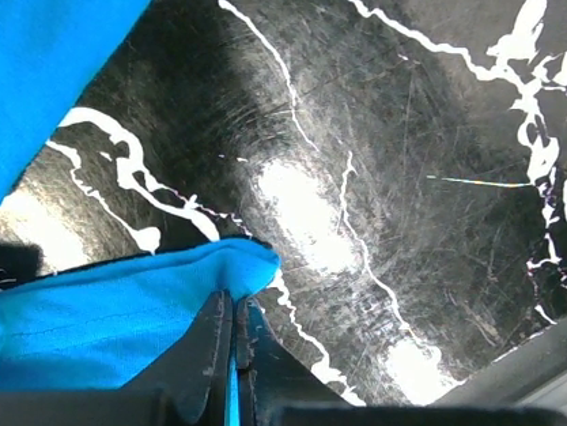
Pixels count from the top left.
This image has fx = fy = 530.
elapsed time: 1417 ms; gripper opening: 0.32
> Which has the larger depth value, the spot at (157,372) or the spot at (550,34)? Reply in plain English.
The spot at (550,34) is deeper.
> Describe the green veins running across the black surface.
The veins running across the black surface are white, not green.
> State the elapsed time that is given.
The elapsed time is 1417 ms.
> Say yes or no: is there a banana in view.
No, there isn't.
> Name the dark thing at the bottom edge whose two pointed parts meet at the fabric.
A gripper
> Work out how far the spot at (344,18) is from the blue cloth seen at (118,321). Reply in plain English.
Somewhere around 9.7 cm.
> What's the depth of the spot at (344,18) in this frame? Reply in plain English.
The depth is 13.5 cm.
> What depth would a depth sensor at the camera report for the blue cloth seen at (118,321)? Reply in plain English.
The blue cloth seen at (118,321) sits about 13.7 cm away.
